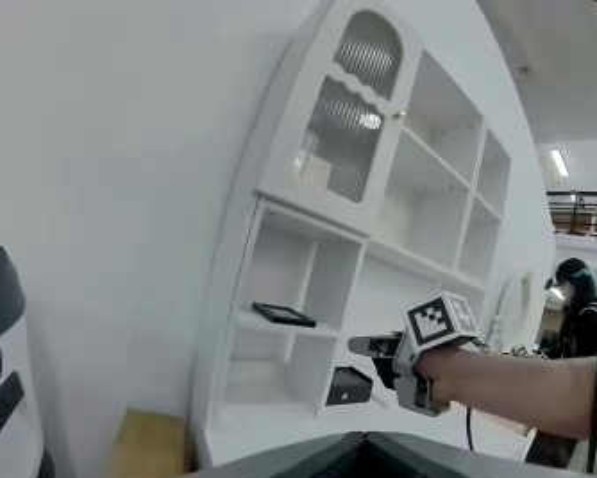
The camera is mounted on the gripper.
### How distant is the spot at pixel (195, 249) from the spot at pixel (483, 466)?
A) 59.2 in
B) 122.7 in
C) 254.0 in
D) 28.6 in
D

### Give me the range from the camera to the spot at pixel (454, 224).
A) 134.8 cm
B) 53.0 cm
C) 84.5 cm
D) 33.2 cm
C

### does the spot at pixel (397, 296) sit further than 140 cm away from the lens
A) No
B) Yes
A

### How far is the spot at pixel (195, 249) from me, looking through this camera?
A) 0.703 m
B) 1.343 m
A

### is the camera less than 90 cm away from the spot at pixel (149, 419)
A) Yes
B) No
A

